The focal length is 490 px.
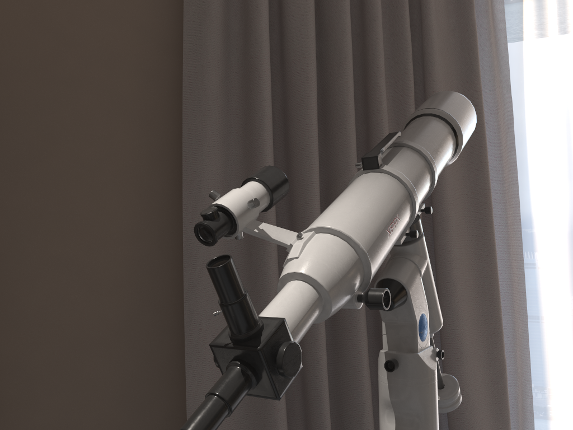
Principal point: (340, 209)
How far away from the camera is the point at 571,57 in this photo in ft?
5.95

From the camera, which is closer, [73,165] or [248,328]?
[248,328]

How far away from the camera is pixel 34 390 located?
1.18m

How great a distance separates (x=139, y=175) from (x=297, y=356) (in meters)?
1.03

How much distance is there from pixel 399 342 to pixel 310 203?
617mm

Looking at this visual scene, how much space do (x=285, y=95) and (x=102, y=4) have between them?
534 millimetres

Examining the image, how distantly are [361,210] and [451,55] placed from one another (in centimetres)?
113

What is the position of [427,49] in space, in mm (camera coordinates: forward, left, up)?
(1482, -263, 483)

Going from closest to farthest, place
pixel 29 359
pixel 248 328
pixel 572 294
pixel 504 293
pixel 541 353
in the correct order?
pixel 248 328, pixel 29 359, pixel 504 293, pixel 541 353, pixel 572 294

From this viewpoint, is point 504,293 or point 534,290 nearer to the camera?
point 504,293

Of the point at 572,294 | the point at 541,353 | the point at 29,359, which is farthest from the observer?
the point at 572,294

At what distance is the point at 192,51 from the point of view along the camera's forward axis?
130 cm

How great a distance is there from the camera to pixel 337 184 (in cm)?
134

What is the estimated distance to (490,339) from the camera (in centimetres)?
140

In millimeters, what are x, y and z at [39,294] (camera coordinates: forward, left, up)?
(1198, 733, -206)

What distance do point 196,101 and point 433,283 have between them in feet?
2.69

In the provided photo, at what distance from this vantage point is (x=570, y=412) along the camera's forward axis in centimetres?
175

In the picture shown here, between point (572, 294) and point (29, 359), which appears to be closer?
point (29, 359)

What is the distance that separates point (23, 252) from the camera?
3.92ft

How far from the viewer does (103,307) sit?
1246 mm

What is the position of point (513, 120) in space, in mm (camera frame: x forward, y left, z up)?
(1637, -575, 297)

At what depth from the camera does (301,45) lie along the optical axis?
1343mm

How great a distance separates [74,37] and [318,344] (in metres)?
1.01
